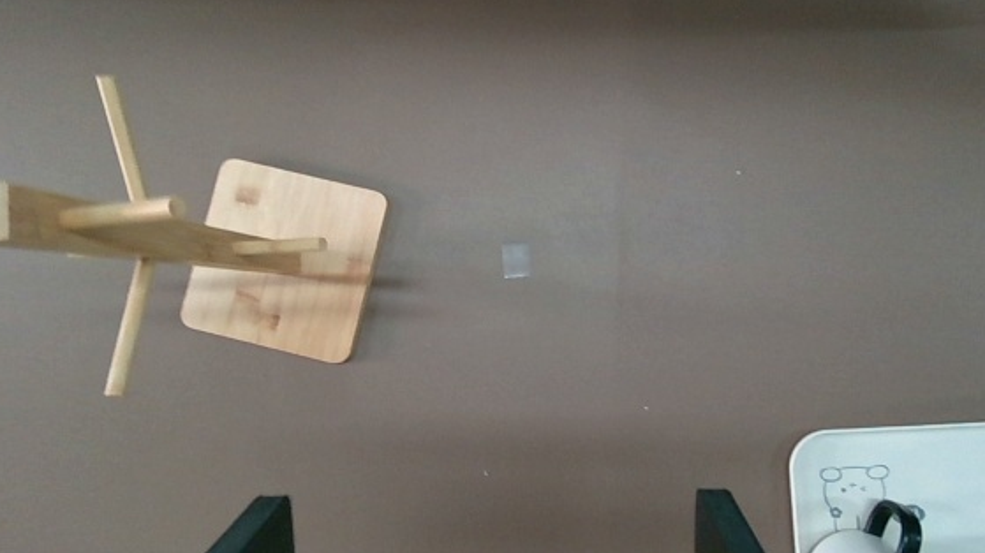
(1) From the fingertips, how far forward (along the gripper axis) is the wooden rack at column 217, row 252? Report lengths in mm.
Solution: 313 millimetres
(2) Do you need to move left to be aligned with the wooden rack at column 217, row 252?
Solution: yes
(3) How much up or down, in end-effector terms, separates the jaws' aim from the wooden rack at column 217, row 252? Report lengths in mm.
Solution: up by 34 millimetres
